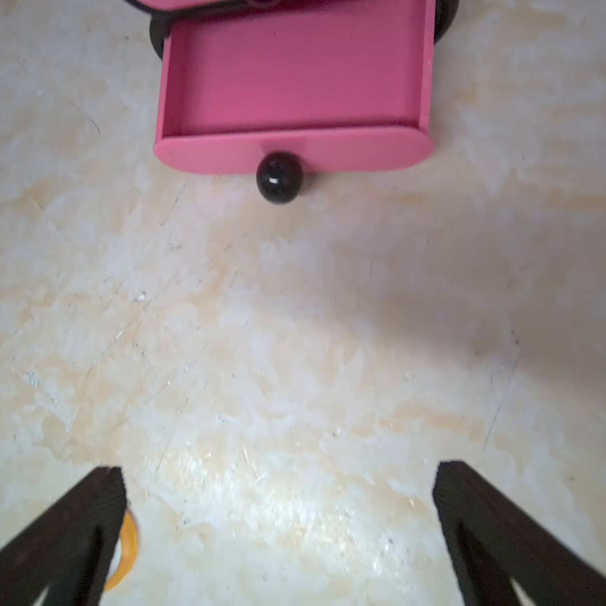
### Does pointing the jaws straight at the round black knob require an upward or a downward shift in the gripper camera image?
up

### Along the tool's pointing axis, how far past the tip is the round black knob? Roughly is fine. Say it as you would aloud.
seventeen centimetres

